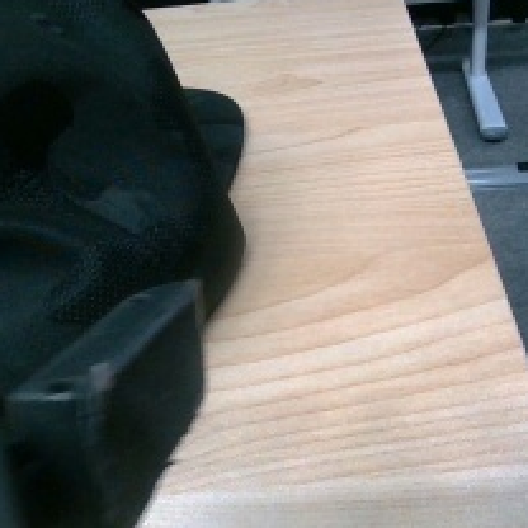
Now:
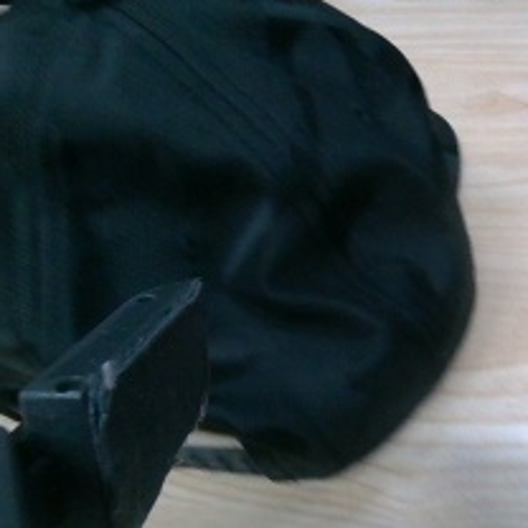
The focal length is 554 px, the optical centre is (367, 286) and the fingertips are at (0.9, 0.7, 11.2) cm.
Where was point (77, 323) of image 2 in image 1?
out of view
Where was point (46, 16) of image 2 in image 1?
out of view
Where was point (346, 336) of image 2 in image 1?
[46, 266]
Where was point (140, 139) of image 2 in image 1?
out of view
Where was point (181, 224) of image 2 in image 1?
out of view
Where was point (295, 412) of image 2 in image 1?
out of view
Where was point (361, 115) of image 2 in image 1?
[48, 26]
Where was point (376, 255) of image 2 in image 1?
[85, 177]
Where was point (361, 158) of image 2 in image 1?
[42, 64]
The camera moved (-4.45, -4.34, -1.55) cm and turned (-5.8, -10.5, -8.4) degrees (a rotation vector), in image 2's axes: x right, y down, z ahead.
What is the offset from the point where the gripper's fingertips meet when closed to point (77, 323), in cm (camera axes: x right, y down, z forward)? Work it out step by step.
Same point in image 1: out of view, so can't triangulate
Depth ≈ 14.4 cm
Right of the camera = (x - centre x) · depth / focal length = (77 - 367) · 14.4 / 554 = -7.5 cm
Down from the camera = (y - centre y) · depth / focal length = (323 - 286) · 14.4 / 554 = 1.0 cm
From the fingertips = (right, down, depth) - fingertips = (-7.5, 1.0, 14.4) - (0.9, 0.7, 11.2) = (-8.4, 0.3, 3.2) cm
Between the fingers? no
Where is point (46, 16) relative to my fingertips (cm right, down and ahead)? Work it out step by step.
Same point in image 1: out of view, so can't triangulate
Depth ≈ 14.2 cm
Right of the camera = (x - centre x) · depth / focal length = (46 - 367) · 14.2 / 554 = -8.2 cm
Down from the camera = (y - centre y) · depth / focal length = (16 - 286) · 14.2 / 554 = -6.9 cm
From the fingertips = (right, down, depth) - fingertips = (-8.2, -6.9, 14.2) - (0.9, 0.7, 11.2) = (-9.1, -7.6, 3.0) cm
Between the fingers? no
